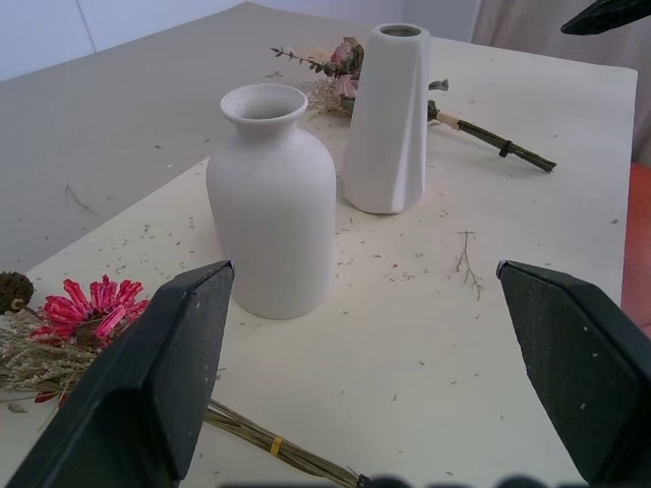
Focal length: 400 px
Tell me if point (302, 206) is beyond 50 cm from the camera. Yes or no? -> no
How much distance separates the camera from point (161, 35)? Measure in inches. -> about 27.7 in
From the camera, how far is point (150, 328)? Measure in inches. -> about 2.6 in
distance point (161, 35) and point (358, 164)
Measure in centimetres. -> about 57.9 cm
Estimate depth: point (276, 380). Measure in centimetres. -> about 24.3 cm
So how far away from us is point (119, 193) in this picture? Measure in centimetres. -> about 37.6 cm
